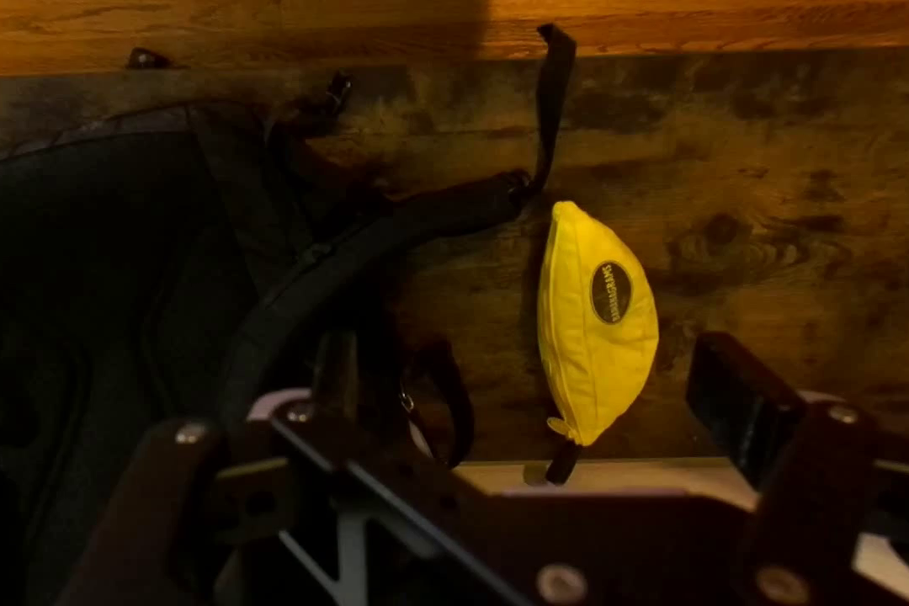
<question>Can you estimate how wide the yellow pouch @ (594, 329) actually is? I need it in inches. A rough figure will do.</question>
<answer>4 in.</answer>
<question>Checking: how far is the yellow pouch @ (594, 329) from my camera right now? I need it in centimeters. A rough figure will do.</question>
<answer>47 cm.</answer>
